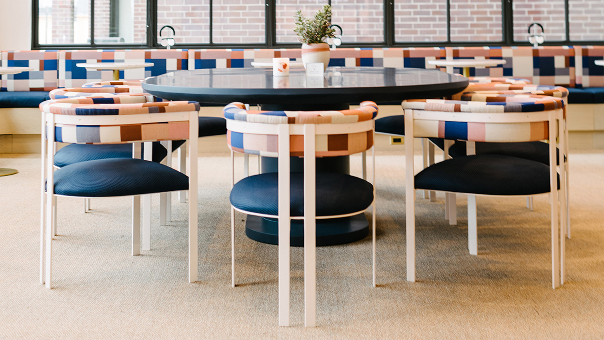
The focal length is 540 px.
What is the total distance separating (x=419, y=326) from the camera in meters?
1.59

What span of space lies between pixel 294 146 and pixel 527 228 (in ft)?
5.00

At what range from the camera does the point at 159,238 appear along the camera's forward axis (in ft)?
8.09

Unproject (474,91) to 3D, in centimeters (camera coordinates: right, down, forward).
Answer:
(80, -36, 252)

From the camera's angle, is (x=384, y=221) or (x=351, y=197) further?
(x=384, y=221)

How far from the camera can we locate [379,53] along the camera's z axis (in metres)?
5.19

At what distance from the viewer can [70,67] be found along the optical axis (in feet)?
17.1

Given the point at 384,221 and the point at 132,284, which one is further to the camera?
the point at 384,221

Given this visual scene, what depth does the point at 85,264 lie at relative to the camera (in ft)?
6.97

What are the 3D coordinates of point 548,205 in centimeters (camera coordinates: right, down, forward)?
(136, 20, 299)

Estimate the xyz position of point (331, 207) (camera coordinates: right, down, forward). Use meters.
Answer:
(0.09, 0.11, 1.66)

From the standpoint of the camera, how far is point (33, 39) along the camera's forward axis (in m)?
5.73

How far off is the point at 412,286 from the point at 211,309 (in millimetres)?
692

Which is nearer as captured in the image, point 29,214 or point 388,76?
point 388,76

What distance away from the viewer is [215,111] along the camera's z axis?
4953 millimetres

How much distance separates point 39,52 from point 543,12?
5.23 metres

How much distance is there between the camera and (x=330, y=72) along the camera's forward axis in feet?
9.46

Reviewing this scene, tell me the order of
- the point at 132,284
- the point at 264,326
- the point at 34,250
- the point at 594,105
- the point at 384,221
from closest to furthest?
the point at 264,326 < the point at 132,284 < the point at 34,250 < the point at 384,221 < the point at 594,105

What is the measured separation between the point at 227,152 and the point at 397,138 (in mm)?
1579

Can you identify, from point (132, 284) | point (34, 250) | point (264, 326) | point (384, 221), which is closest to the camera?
point (264, 326)

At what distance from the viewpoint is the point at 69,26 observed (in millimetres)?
5805

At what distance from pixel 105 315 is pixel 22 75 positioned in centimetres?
428

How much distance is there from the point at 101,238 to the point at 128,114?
93cm
